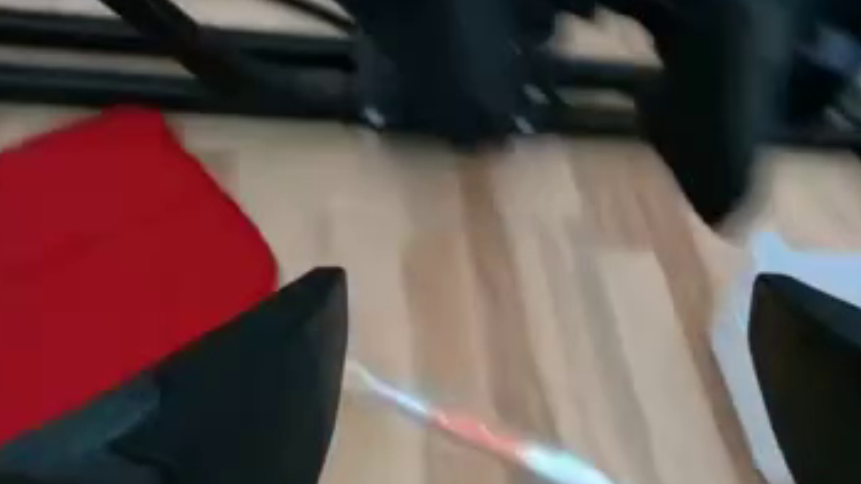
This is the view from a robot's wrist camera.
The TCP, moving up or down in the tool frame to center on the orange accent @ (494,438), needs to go 228mm down.
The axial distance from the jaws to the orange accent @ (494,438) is 250mm.
